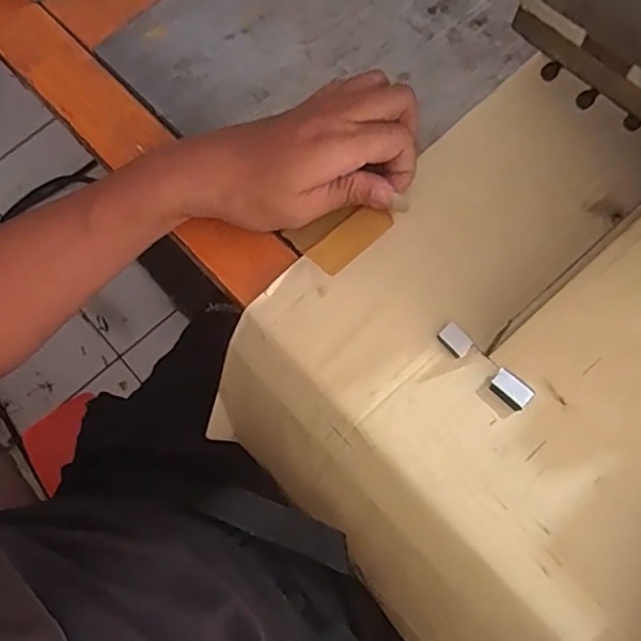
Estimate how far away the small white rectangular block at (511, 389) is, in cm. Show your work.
Opposite edges: (494, 375), (528, 404)
Physical size ≈ 2.6 cm
Apparent size = √((528 − 494)² + (404 − 375)²) = 45 px
Focal length ≈ 600 px
Distance from the camera = focal length × physical size ÷ apparent size = 600 × 2.6 ÷ 45 = 34.7 cm
